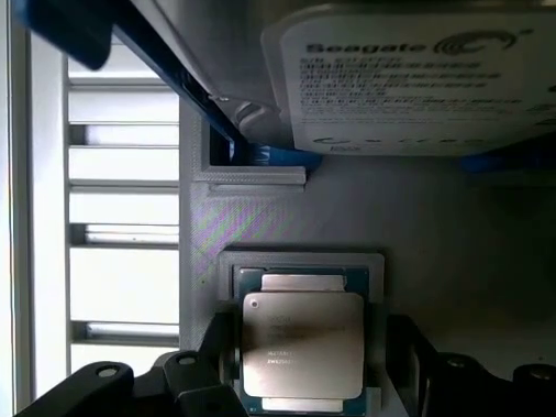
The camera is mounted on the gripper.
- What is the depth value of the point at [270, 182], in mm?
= 126
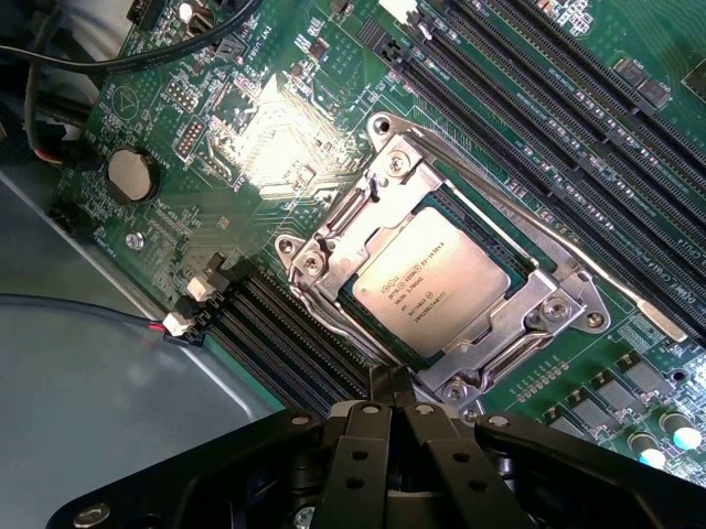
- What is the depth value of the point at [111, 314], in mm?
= 170
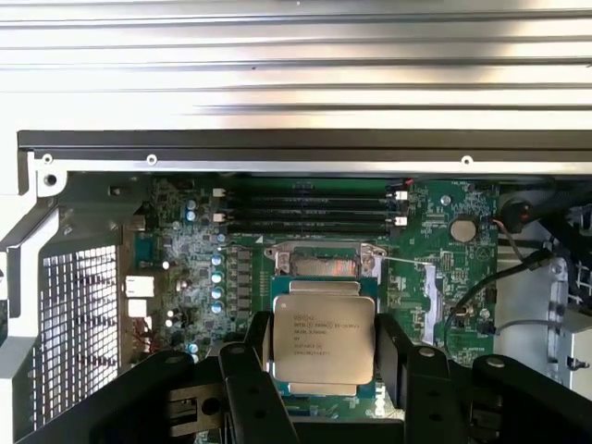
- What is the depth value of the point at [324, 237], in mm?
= 309
